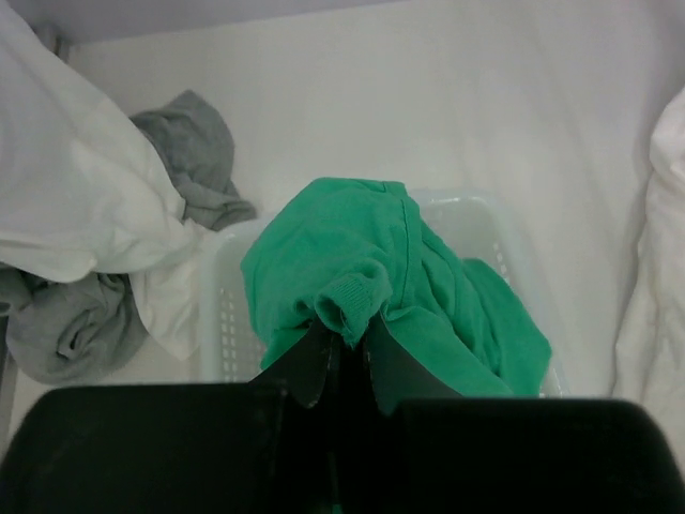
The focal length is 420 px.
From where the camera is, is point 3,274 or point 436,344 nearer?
point 436,344

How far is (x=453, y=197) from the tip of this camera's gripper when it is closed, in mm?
235

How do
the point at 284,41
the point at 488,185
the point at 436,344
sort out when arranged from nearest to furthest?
the point at 436,344, the point at 488,185, the point at 284,41

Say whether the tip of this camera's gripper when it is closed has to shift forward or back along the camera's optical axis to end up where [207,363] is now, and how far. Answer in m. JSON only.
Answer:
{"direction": "forward", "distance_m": 0.169}

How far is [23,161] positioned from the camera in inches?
12.35

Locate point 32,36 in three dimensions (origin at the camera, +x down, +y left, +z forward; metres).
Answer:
(-0.189, 0.270, 0.354)

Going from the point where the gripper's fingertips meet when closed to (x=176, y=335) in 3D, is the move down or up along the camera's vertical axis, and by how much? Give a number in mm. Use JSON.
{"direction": "down", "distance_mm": 58}

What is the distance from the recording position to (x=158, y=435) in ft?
0.106

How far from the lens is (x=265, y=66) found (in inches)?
21.67

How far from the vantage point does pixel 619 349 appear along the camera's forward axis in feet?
1.329

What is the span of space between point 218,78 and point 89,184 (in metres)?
0.248

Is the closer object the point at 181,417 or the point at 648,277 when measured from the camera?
the point at 181,417

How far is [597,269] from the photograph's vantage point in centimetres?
43.6

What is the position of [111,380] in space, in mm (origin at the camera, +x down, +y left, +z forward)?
(124, 239, 419)

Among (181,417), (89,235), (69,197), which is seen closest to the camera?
(181,417)

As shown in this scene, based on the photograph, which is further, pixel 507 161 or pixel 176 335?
pixel 507 161

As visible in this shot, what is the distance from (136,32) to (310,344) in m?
0.641

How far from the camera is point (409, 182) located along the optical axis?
482mm

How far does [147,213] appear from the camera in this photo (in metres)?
0.399

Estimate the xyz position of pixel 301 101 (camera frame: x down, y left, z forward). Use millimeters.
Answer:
(-198, 59, 529)

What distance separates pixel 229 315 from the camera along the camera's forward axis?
13.90 inches

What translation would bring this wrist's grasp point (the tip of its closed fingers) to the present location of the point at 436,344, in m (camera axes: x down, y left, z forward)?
(0.012, -0.031, 0.000)

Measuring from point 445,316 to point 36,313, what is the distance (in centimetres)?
40.2

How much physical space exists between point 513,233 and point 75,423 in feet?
1.149

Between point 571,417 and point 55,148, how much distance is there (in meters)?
0.434

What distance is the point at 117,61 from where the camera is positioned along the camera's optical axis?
1.852 ft

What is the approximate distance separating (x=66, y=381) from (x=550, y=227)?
0.522 m
